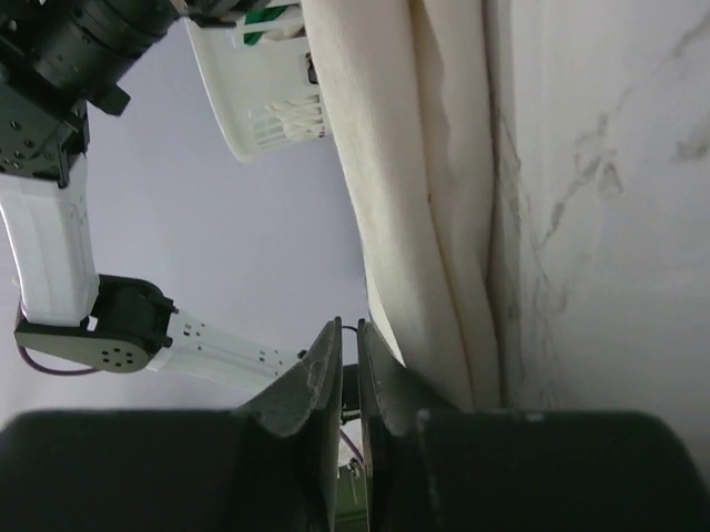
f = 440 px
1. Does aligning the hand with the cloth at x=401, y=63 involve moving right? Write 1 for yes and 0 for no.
1
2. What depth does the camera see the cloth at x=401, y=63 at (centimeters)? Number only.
7.9
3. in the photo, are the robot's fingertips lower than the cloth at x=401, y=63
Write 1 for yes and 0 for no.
1
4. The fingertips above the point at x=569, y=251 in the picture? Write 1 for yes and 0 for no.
0
